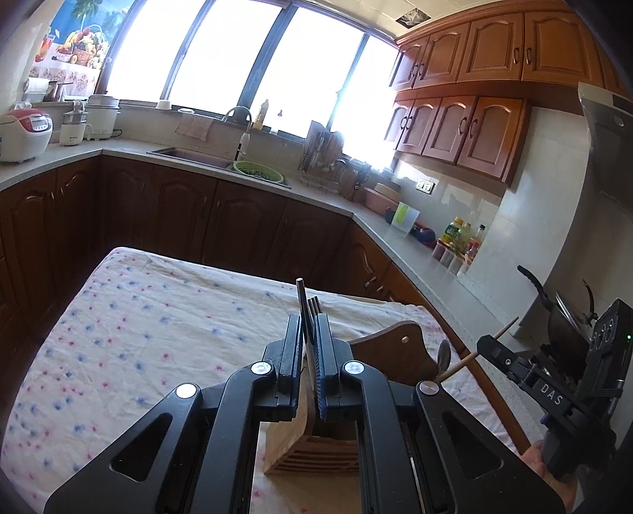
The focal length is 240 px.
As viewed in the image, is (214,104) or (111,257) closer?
(111,257)

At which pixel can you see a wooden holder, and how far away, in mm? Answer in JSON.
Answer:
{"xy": [312, 446], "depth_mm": 130}

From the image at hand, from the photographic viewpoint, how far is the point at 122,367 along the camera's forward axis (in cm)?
20.6

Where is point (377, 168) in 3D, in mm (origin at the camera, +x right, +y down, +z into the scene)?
(563, -706, 1744)

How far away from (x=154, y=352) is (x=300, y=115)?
1815mm

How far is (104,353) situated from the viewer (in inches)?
8.09

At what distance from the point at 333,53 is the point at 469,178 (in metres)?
1.404

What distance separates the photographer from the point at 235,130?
1415mm

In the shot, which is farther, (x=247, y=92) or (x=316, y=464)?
(x=247, y=92)

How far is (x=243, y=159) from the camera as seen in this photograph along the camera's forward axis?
147.3cm

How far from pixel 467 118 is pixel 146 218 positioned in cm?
168.8

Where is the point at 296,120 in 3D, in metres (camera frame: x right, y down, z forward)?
(-0.057, -1.041, 1.616)

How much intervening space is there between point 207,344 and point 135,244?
1161 millimetres

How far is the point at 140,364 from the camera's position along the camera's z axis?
224 millimetres

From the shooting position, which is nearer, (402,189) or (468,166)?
(468,166)

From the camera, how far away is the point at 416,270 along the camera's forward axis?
763mm

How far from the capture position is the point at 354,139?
175.7cm

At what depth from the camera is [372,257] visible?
1.008m
